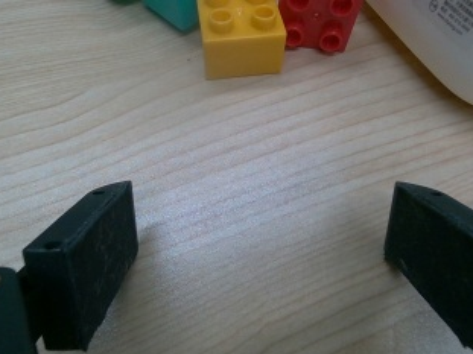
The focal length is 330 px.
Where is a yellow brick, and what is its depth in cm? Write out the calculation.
Pixel: (242, 25)
Edge pixels: (202, 40), (284, 32)
Size in the image = √((284 − 202)² + (40 − 32)²) = 82 px
Real size ≈ 3.1 cm
Depth = focal length × real size / size in the image = 330 × 3.1 / 82 = 12.5 cm
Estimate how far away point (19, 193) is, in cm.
11.1
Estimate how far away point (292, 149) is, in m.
0.120
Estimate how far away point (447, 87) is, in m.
0.123
